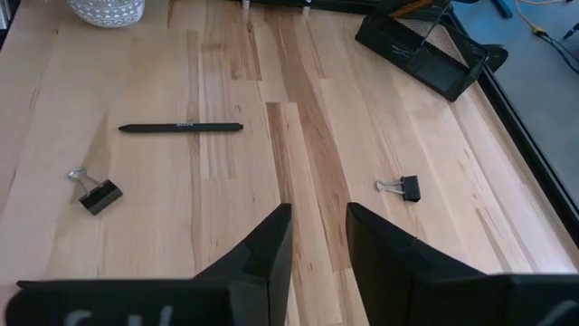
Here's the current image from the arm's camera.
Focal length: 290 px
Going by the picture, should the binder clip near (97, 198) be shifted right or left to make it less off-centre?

right

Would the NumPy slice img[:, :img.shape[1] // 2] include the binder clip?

yes

